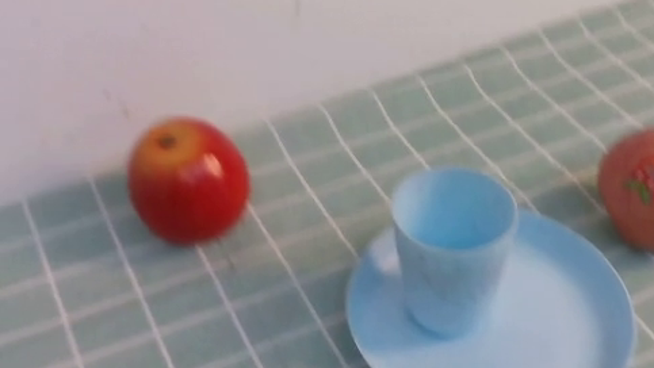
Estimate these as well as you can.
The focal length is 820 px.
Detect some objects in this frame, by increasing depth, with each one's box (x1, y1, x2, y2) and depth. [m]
- light blue cup: [393, 168, 519, 337], 0.532 m
- red apple: [129, 116, 250, 245], 0.536 m

